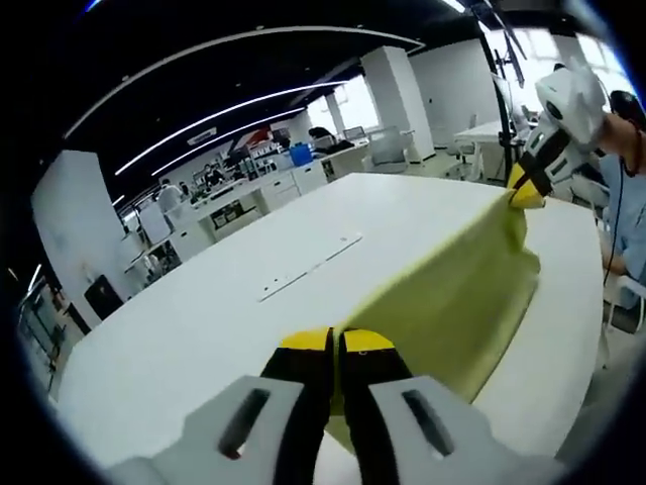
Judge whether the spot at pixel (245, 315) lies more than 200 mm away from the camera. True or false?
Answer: true
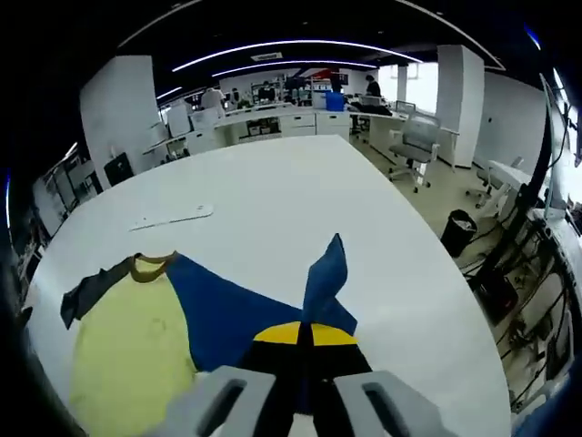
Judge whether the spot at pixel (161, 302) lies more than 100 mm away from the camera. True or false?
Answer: true
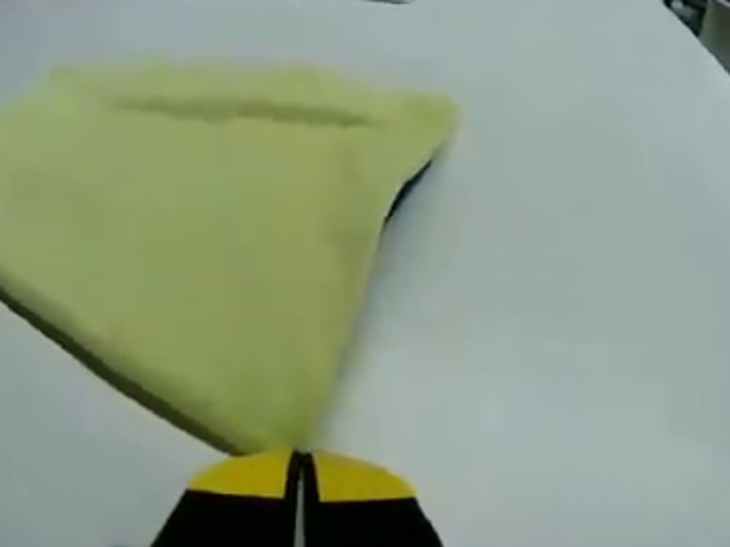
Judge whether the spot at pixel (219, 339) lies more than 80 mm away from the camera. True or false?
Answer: true
